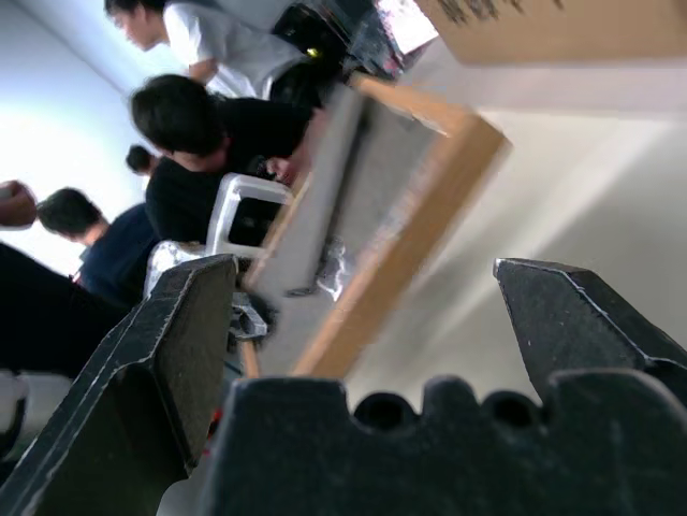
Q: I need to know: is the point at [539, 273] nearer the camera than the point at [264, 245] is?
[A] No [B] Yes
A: [B]
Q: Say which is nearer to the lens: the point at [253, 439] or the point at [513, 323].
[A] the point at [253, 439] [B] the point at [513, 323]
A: [A]
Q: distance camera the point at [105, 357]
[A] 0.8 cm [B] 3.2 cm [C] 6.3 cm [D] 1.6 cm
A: [C]
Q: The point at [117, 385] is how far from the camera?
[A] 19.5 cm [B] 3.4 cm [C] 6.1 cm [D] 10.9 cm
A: [C]
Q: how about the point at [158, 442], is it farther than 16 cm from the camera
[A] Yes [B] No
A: [B]
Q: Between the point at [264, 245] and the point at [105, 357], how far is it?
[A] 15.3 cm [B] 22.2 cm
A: [B]
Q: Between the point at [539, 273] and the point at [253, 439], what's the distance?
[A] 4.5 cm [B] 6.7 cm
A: [B]
